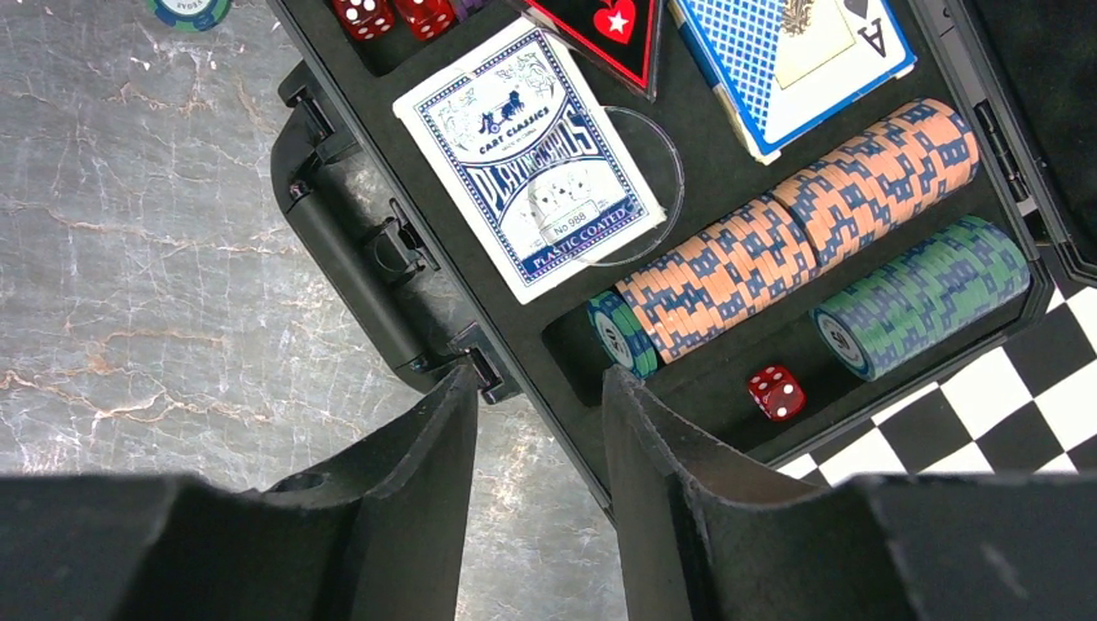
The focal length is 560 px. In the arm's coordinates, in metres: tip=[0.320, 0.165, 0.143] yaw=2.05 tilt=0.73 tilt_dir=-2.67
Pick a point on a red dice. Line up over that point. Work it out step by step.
Red dice: at (428, 26)
Going straight down, the gripper lands at: (540, 324)
Gap right in the image ≈ -0.043 m
Gap up in the image ≈ 0.116 m
Image right, in the arm's axes = (cos(yaw), sin(yaw)) = (cos(2.05), sin(2.05)) = (-0.461, 0.887)
Image up, in the arm's axes = (-sin(yaw), cos(yaw)) = (-0.887, -0.461)
Move = gap right * image right + gap up * image up = -0.043 * (-0.461, 0.887) + 0.116 * (-0.887, -0.461) = (-0.083, -0.092) m
New position = tip + move = (0.320, 0.165) + (-0.083, -0.092) = (0.237, 0.073) m
Distance to move = sqrt((-0.083)^2 + (-0.092)^2) = 0.124 m
Lined up before the move (within 0.02 m)? 0.124 >= 0.02, so no
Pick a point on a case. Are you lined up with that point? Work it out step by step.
Case: at (531, 349)
Going straight down, the gripper lands at: (540, 324)
Gap right in the image ≈ -0.004 m
Gap up in the image ≈ -0.012 m
Image right, in the arm's axes = (cos(yaw), sin(yaw)) = (cos(2.05), sin(2.05)) = (-0.461, 0.887)
Image up, in the arm's axes = (-sin(yaw), cos(yaw)) = (-0.887, -0.461)
Move = gap right * image right + gap up * image up = -0.004 * (-0.461, 0.887) + (-0.012) * (-0.887, -0.461) = (0.012, 0.002) m
New position = tip + move = (0.320, 0.165) + (0.012, 0.002) = (0.332, 0.167) m
Distance to move = sqrt(0.012^2 + 0.002^2) = 0.012 m
Lined up (within 0.02 m)? 0.012 < 0.02, so yes
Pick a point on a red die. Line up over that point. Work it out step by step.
Red die: at (775, 388)
Going straight down, the gripper lands at: (540, 324)
Gap right in the image ≈ 0.102 m
Gap up in the image ≈ -0.030 m
Image right, in the arm's axes = (cos(yaw), sin(yaw)) = (cos(2.05), sin(2.05)) = (-0.461, 0.887)
Image up, in the arm's axes = (-sin(yaw), cos(yaw)) = (-0.887, -0.461)
Move = gap right * image right + gap up * image up = 0.102 * (-0.461, 0.887) + (-0.030) * (-0.887, -0.461) = (-0.020, 0.104) m
New position = tip + move = (0.320, 0.165) + (-0.020, 0.104) = (0.300, 0.269) m
Distance to move = sqrt((-0.020)^2 + 0.104^2) = 0.106 m
Lined up before the move (within 0.02 m)? 0.106 >= 0.02, so no
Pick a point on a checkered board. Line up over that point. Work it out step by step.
Checkered board: at (1003, 419)
Going straight down, the gripper lands at: (540, 324)
Gap right in the image ≈ 0.243 m
Gap up in the image ≈ -0.061 m
Image right, in the arm's axes = (cos(yaw), sin(yaw)) = (cos(2.05), sin(2.05)) = (-0.461, 0.887)
Image up, in the arm's axes = (-sin(yaw), cos(yaw)) = (-0.887, -0.461)
Move = gap right * image right + gap up * image up = 0.243 * (-0.461, 0.887) + (-0.061) * (-0.887, -0.461) = (-0.058, 0.244) m
New position = tip + move = (0.320, 0.165) + (-0.058, 0.244) = (0.262, 0.409) m
Distance to move = sqrt((-0.058)^2 + 0.244^2) = 0.251 m
Lined up before the move (within 0.02 m)? 0.251 >= 0.02, so no
